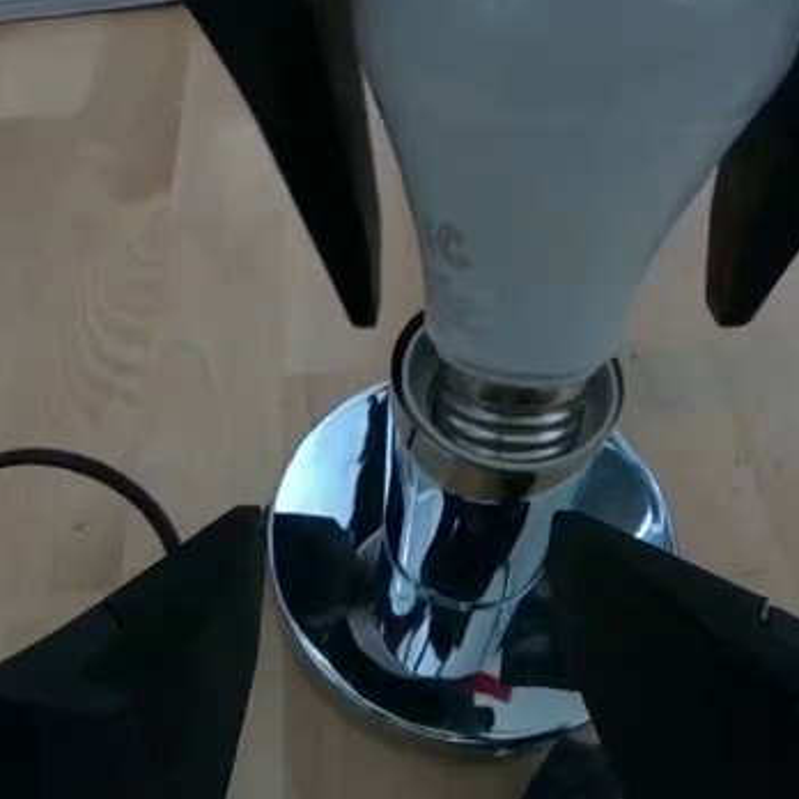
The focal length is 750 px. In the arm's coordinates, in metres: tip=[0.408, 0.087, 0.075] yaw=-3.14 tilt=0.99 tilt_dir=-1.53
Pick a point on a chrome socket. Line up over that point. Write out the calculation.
Chrome socket: pixel (478, 600)
Spot straight below the gripper: (396, 676)
Offset right in the image ~ 0.019 m
Offset up in the image ~ 0.014 m
Image right, in the arm's axes = (cos(yaw), sin(yaw)) = (cos(-3.14), sin(-3.14)) = (-1.000, -0.002)
Image up, in the arm's axes = (-sin(yaw), cos(yaw)) = (0.002, -1.000)
Move = offset right * image right + offset up * image up = 0.019 * (-1.000, -0.002) + 0.014 * (0.002, -1.000) = (-0.019, -0.014) m
New position = tip + move = (0.408, 0.087) + (-0.019, -0.014) = (0.389, 0.073) m
Length of the move = sqrt((-0.019)**2 + (-0.014)**2) = 0.024 m
Lined up before the move (within 0.02 m)? 0.024 >= 0.02, so no
